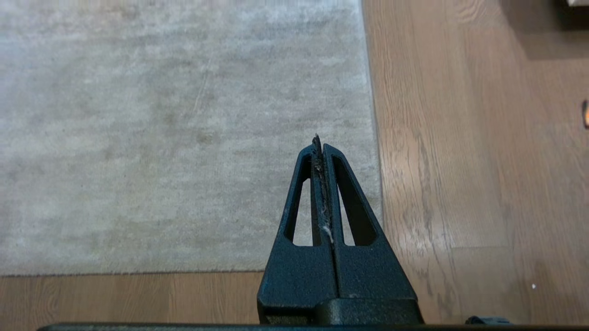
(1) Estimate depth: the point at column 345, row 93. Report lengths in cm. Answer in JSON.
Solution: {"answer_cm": 79.0}
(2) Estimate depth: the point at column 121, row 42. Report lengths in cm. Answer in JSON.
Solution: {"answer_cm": 88.0}
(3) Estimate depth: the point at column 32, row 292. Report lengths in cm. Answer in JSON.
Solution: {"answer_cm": 69.6}
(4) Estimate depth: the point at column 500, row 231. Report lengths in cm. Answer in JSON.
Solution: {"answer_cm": 67.0}
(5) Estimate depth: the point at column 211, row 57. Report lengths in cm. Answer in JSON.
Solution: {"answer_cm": 84.9}
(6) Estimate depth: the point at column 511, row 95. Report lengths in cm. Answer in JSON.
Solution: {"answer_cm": 77.0}
